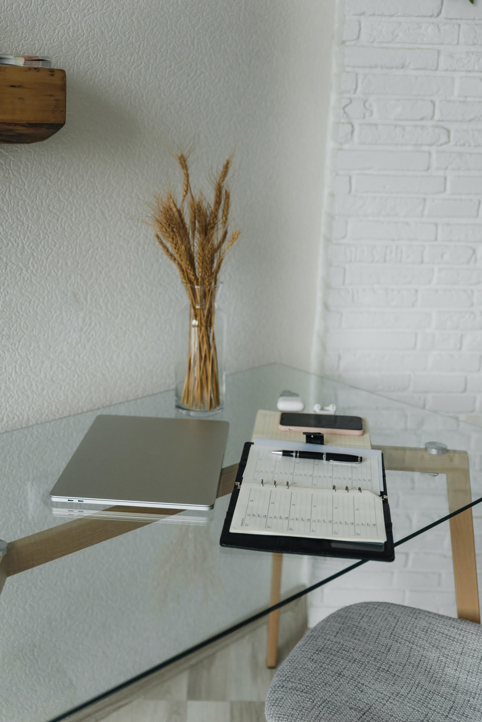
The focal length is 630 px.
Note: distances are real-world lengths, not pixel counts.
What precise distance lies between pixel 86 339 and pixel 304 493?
58 cm

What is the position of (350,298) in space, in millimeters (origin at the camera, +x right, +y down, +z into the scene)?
(255, -146, 1457)

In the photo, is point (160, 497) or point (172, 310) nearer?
point (160, 497)

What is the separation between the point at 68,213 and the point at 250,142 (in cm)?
44

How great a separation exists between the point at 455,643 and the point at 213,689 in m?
0.67

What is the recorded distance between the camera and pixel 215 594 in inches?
27.3

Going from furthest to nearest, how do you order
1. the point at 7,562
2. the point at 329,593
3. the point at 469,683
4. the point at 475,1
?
the point at 329,593, the point at 475,1, the point at 469,683, the point at 7,562

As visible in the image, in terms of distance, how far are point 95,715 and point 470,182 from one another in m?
1.40

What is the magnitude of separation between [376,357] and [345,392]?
214 millimetres

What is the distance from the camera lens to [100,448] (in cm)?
100

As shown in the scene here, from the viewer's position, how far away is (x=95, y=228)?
3.85 ft

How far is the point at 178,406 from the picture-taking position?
119 cm

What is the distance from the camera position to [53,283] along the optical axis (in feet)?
3.75

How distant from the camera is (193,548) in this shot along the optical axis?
0.77 meters

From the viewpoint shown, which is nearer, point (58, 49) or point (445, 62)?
point (58, 49)

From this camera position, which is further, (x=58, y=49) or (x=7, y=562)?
(x=58, y=49)

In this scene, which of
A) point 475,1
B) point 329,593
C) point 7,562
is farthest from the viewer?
point 329,593

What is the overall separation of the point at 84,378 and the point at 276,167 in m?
0.63

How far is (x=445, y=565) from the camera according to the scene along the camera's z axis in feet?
5.20

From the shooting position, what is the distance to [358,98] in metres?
1.35

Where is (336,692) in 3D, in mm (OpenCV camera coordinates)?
(139, 483, 912)

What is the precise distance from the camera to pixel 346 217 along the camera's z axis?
141 cm

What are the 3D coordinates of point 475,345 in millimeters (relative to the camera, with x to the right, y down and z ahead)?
(559, -38, 1491)
